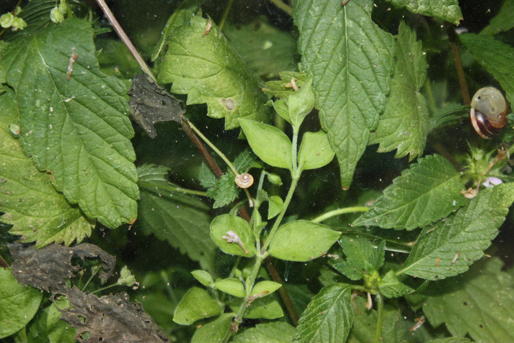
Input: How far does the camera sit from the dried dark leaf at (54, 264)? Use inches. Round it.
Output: About 7 inches from the camera.
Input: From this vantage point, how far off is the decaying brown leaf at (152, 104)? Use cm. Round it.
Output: It's about 16 centimeters away.
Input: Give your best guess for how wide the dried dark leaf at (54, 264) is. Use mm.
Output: That'd be about 20 millimeters.
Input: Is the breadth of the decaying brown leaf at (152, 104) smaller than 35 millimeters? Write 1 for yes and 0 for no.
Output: 1
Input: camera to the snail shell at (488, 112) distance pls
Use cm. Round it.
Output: Around 17 centimeters.
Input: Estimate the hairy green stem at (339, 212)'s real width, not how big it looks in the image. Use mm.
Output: Around 2 millimeters, I'd say.
